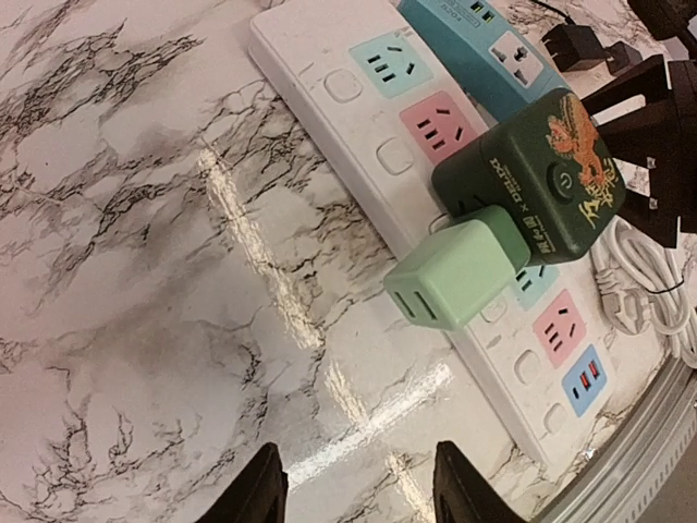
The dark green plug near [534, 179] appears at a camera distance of 11.0 cm.
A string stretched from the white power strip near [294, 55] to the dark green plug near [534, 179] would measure 12.1 cm.
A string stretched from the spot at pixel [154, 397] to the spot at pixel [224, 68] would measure 17.6 cm.
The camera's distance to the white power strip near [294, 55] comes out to 15.3 cm.
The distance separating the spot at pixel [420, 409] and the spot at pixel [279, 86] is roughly 18.5 cm.
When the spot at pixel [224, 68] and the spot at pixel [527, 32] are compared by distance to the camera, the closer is the spot at pixel [224, 68].
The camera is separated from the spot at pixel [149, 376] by 15.5 cm.
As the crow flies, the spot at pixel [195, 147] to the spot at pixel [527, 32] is 26.5 cm.
